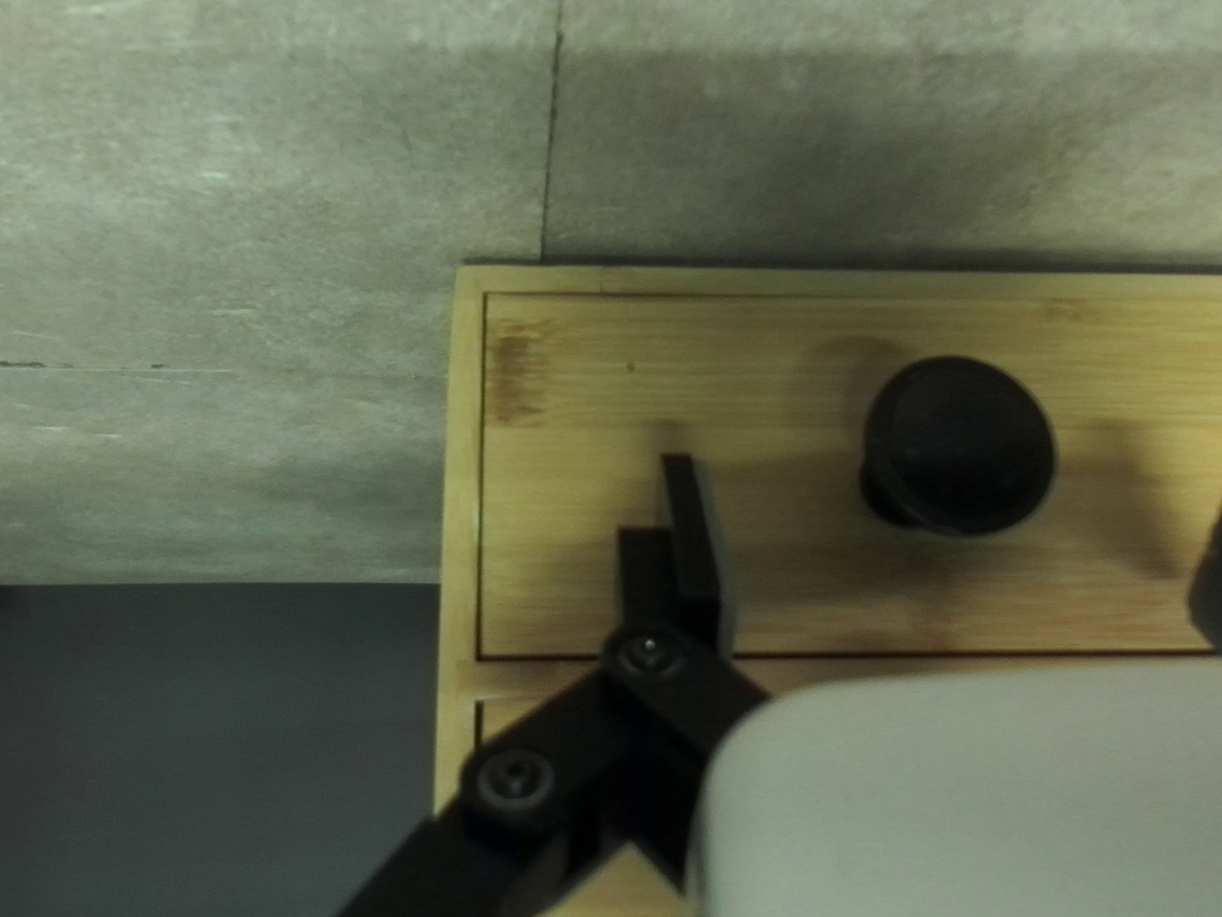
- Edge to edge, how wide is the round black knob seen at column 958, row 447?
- 3.0 cm.
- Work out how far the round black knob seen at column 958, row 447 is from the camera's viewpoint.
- 15.1 cm.
